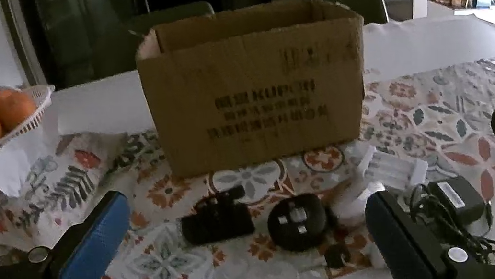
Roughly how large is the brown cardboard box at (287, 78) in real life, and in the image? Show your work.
Actual size ≈ 22.1 cm
Endpoints: (148, 105), (362, 64)
Size in the image = √((362 - 148)² + (105 - 64)²) = 218 px
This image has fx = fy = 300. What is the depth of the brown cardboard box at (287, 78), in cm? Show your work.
Distance from the camera = focal length × actual size / size in the image = 300 × 22.1 / 218 = 30.4 cm
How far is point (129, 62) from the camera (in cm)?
72.9
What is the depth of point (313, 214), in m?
0.24
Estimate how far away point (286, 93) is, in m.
0.29
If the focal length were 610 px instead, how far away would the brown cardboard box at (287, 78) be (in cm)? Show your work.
Distance from the camera = focal length × actual size / size in the image = 610 × 22.1 / 218 = 61.8 cm
